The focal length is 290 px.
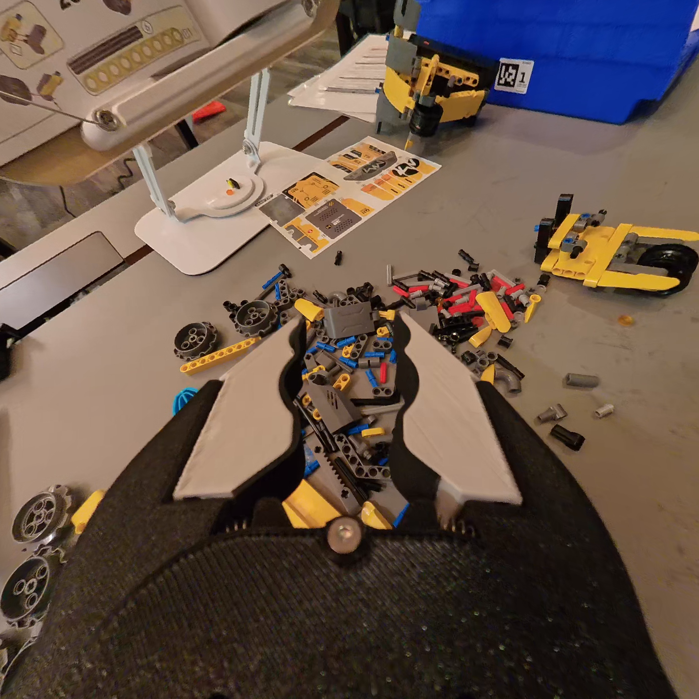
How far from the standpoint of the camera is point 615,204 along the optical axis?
267 millimetres

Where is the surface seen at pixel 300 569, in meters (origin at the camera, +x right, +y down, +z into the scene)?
(-0.008, 0.036, 0.048)

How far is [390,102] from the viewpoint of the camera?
33.8 cm

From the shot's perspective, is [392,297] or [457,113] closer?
[392,297]

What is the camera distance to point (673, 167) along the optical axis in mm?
276

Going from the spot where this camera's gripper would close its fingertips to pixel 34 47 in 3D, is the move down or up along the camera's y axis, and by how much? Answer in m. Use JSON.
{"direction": "up", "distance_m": 0.155}

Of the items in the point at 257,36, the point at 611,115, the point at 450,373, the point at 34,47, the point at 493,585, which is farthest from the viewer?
the point at 611,115

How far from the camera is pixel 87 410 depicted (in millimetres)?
248

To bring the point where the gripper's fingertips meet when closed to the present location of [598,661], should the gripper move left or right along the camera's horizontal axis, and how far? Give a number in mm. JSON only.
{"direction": "right", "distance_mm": 33}

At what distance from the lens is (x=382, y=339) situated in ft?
0.754

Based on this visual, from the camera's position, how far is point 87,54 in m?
0.175

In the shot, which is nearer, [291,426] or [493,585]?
[493,585]

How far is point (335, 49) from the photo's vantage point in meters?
2.608

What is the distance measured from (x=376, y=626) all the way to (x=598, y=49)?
1.572 ft

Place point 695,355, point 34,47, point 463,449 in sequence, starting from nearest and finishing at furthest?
point 463,449, point 34,47, point 695,355

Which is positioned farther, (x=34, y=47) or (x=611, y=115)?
(x=611, y=115)

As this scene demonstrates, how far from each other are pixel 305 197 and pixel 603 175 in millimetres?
306

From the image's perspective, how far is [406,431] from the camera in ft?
0.251

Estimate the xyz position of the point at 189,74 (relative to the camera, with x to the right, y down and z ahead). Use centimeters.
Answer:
(-10.9, -18.9, 20.1)

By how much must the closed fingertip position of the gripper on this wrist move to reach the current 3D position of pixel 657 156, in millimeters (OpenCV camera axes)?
(303, -176, 135)

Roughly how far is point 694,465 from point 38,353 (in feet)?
1.711

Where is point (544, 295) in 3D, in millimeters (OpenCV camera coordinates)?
(155, -43, 233)

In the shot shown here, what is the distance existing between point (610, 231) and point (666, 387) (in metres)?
0.126

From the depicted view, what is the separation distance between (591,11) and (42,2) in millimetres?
426

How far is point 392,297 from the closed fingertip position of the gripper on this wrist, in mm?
114

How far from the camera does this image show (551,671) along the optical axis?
1.51 inches

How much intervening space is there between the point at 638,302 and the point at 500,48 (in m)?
0.335
